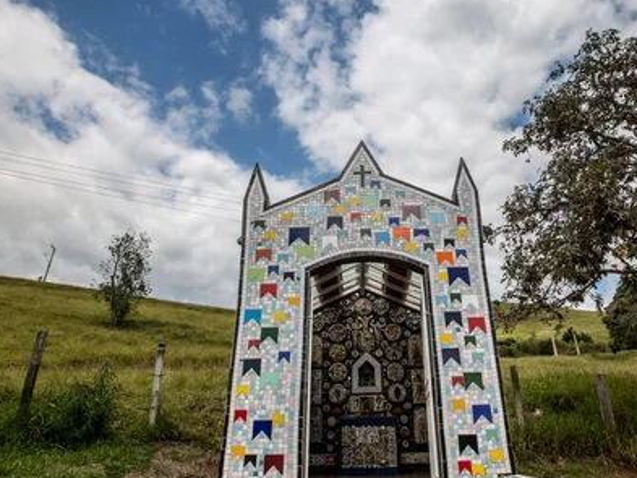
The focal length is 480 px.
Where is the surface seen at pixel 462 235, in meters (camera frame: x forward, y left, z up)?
(7.36, -2.31, 0.05)

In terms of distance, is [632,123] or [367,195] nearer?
[367,195]

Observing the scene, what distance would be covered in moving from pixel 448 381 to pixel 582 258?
15.0 ft

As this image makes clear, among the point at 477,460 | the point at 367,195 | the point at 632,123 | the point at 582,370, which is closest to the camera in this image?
the point at 477,460

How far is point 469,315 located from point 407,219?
1.76 m

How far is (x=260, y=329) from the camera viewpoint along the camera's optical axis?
7131 mm

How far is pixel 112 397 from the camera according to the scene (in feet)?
33.6

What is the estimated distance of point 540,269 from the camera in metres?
9.50

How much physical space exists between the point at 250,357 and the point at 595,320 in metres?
45.6

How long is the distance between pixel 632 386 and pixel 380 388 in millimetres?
6199

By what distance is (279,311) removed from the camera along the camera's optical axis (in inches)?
283

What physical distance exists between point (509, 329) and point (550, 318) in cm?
91

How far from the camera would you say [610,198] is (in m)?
8.50

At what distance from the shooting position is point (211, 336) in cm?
2726

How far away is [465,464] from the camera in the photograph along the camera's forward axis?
6.30 m

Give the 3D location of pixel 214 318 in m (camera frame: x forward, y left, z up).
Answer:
(34.24, 6.97, -5.41)

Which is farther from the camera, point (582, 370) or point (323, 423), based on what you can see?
point (582, 370)

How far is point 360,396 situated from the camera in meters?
10.5

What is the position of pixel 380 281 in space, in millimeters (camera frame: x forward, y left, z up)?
(10294, -1366, -908)

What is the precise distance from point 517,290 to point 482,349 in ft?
12.9

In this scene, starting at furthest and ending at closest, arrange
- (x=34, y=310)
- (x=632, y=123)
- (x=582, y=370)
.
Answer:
(x=34, y=310)
(x=582, y=370)
(x=632, y=123)

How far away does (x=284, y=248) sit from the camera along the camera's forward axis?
750 centimetres

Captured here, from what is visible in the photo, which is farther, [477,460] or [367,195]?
[367,195]
